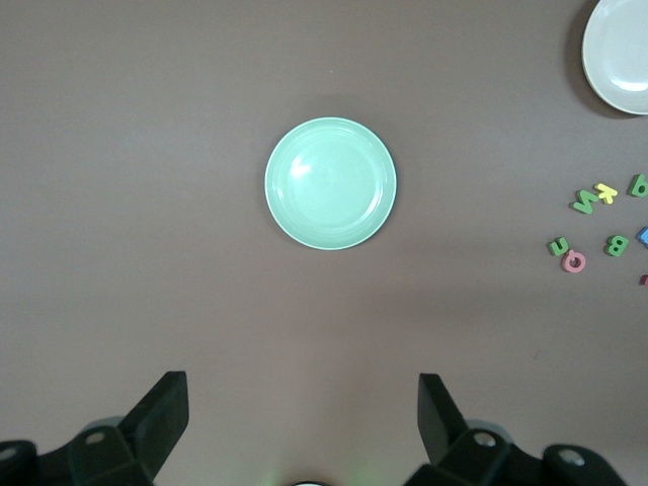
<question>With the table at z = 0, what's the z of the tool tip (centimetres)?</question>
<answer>47.8 cm</answer>
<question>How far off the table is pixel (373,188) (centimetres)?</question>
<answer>0.0 cm</answer>
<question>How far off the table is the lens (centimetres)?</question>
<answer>63.1 cm</answer>
